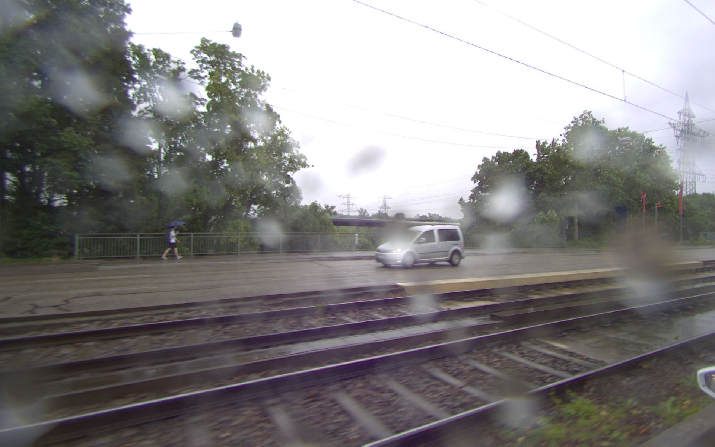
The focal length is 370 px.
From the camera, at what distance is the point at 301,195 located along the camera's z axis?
96.6 ft

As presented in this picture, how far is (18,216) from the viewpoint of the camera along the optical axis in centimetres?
1696

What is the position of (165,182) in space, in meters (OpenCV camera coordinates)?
(-11.64, -2.49, 21.87)

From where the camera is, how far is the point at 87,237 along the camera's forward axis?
1832cm

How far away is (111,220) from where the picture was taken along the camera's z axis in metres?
18.1

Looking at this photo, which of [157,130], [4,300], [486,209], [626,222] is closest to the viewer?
[4,300]

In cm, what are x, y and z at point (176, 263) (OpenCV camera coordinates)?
(-780, 151, 1556)

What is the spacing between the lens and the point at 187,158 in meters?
25.0

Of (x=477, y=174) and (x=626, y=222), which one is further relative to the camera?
(x=626, y=222)

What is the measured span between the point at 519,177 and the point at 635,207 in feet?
97.9

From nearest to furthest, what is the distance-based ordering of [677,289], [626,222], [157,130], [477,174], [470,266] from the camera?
1. [677,289]
2. [470,266]
3. [157,130]
4. [477,174]
5. [626,222]

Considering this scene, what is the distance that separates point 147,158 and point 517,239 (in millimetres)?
33906

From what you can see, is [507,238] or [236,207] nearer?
[236,207]

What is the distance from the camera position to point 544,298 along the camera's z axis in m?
8.42

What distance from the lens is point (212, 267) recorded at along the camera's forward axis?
1411 centimetres

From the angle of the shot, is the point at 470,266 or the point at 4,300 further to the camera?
the point at 470,266

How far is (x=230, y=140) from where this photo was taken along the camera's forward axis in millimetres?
24821

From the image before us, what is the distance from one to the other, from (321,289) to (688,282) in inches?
427

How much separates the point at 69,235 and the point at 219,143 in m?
9.52

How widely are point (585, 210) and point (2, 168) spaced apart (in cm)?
4699

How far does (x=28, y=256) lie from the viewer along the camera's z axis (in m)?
16.1

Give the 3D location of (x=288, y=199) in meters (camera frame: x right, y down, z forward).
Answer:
(-5.32, -1.92, 27.31)

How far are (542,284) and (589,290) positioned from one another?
1.43 metres
